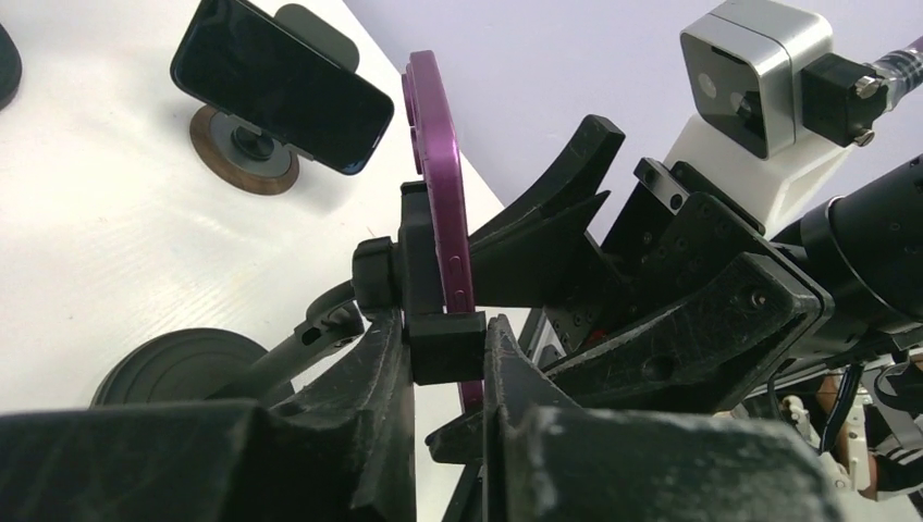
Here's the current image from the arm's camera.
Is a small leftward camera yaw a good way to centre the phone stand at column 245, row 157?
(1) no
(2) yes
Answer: (2)
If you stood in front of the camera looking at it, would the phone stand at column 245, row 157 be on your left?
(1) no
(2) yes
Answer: (1)
